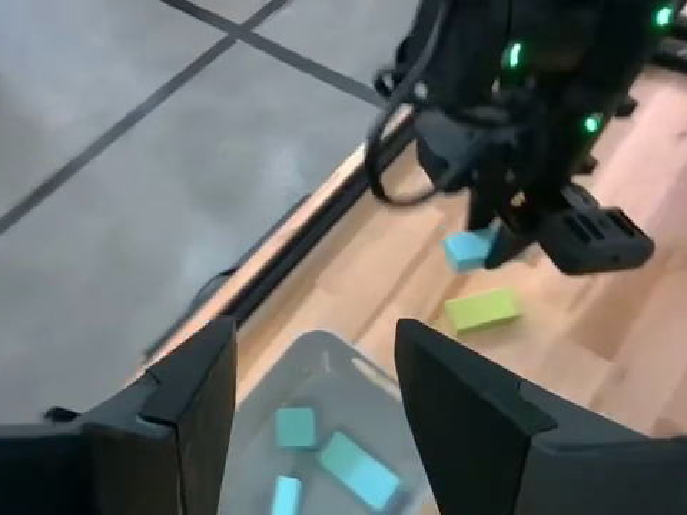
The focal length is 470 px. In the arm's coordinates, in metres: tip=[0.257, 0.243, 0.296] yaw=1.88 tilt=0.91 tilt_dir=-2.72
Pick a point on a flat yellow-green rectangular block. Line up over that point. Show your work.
Flat yellow-green rectangular block: at (484, 309)
Where the gripper would land: (355, 481)
Gap right in the picture ≈ 0.125 m
Gap up in the picture ≈ 0.139 m
Picture right, in the arm's axes = (cos(yaw), sin(yaw)) = (cos(1.88), sin(1.88)) = (-0.304, 0.953)
Picture up, in the arm's axes = (-sin(yaw), cos(yaw)) = (-0.953, -0.304)
Move = gap right · picture right + gap up · picture up = 0.125 · (-0.304, 0.953) + 0.139 · (-0.953, -0.304) = (-0.170, 0.077) m
Target = tip + move = (0.257, 0.243) + (-0.170, 0.077) = (0.087, 0.320) m
Length of the move = √((-0.170)² + 0.077²) = 0.187 m
Lined up to begin with (within 0.02 m)? 0.187 ≥ 0.02, so no
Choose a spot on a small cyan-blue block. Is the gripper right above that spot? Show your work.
Small cyan-blue block: at (467, 251)
Where the gripper would land: (355, 481)
Gap right in the picture ≈ 0.100 m
Gap up in the picture ≈ 0.157 m
Picture right, in the arm's axes = (cos(yaw), sin(yaw)) = (cos(1.88), sin(1.88)) = (-0.304, 0.953)
Picture up, in the arm's axes = (-sin(yaw), cos(yaw)) = (-0.953, -0.304)
Move = gap right · picture right + gap up · picture up = 0.100 · (-0.304, 0.953) + 0.157 · (-0.953, -0.304) = (-0.180, 0.048) m
Target = tip + move = (0.257, 0.243) + (-0.180, 0.048) = (0.077, 0.291) m
Length of the move = √((-0.180)² + 0.048²) = 0.186 m
Lined up (within 0.02 m)? 0.186 ≥ 0.02, so no
